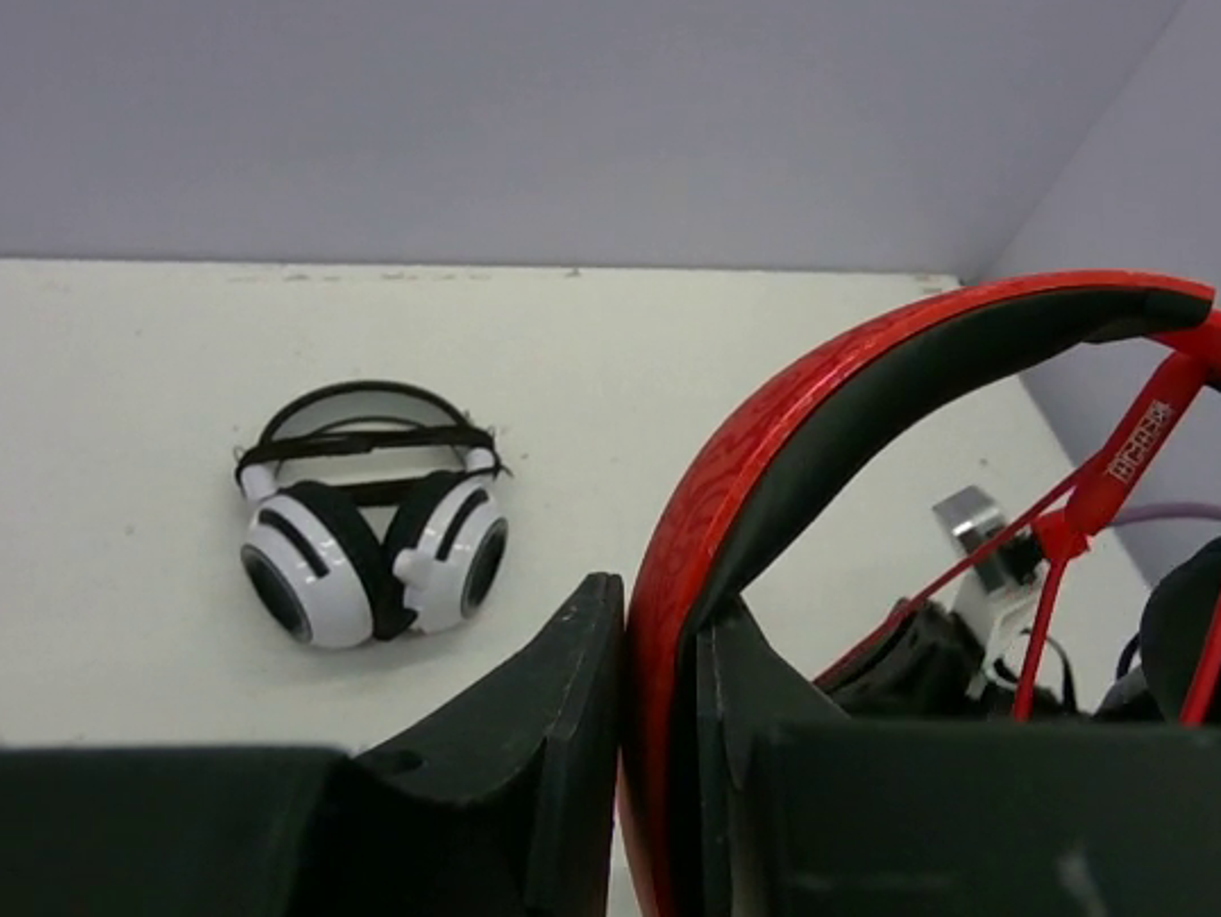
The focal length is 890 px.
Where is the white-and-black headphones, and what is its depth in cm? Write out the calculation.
Location: (337, 586)
Edges: (250, 522), (499, 502)
Size in pixels = √((499 − 250)² + (522 − 502)²) = 250 px
Real size ≈ 13.9 cm
Depth = focal length × real size ÷ size in pixels = 890 × 13.9 ÷ 250 = 49.5 cm
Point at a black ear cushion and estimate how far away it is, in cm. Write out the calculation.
Location: (321, 498)
Edges: (307, 482), (384, 596)
Size in pixels = √((384 − 307)² + (596 − 482)²) = 138 px
Real size ≈ 7.9 cm
Depth = focal length × real size ÷ size in pixels = 890 × 7.9 ÷ 138 = 50.9 cm
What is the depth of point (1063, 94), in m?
0.819
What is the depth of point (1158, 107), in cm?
80.8
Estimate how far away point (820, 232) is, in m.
0.873
